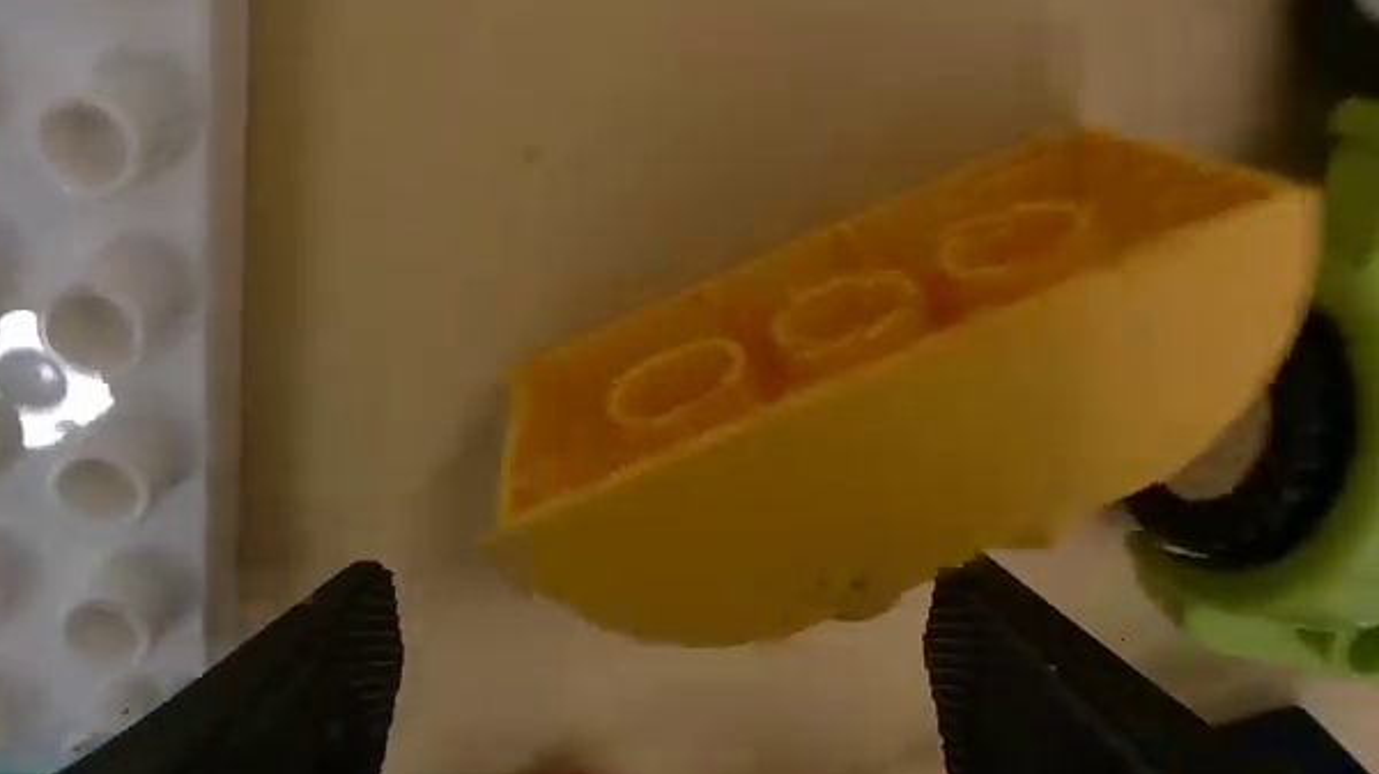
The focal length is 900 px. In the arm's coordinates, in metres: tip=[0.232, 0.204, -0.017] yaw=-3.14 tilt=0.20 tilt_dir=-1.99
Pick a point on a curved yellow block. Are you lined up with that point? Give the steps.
Curved yellow block: at (1039, 387)
Going straight down, the gripper lands at: (657, 535)
Error right in the picture ≈ 0.028 m
Error up in the picture ≈ 0.032 m
Picture right, in the arm's axes = (cos(yaw), sin(yaw)) = (cos(-3.14), sin(-3.14)) = (-1.000, -0.002)
Picture up, in the arm's axes = (-sin(yaw), cos(yaw)) = (0.002, -1.000)
Move = error right × picture right + error up × picture up = 0.028 × (-1.000, -0.002) + 0.032 × (0.002, -1.000) = (-0.028, -0.032) m
Target = tip + move = (0.232, 0.204) + (-0.028, -0.032) = (0.204, 0.172) m
Distance to move = √((-0.028)² + (-0.032)²) = 0.043 m
Lined up (within 0.02 m)? 0.043 ≥ 0.02, so no
